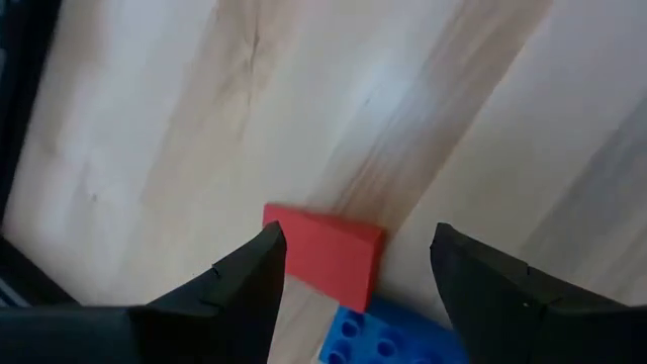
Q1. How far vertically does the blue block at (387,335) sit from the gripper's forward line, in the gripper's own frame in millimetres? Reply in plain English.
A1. 44 mm down.

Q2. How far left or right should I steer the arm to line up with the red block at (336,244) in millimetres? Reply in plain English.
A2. Estimate: 6 mm left.

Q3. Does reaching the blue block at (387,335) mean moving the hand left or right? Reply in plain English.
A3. Right for the blue block at (387,335).

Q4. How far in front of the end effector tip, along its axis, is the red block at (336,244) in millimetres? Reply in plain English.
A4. Something like 21 mm.

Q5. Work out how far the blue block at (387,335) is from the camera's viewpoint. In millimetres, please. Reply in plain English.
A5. I'd estimate 129 mm.

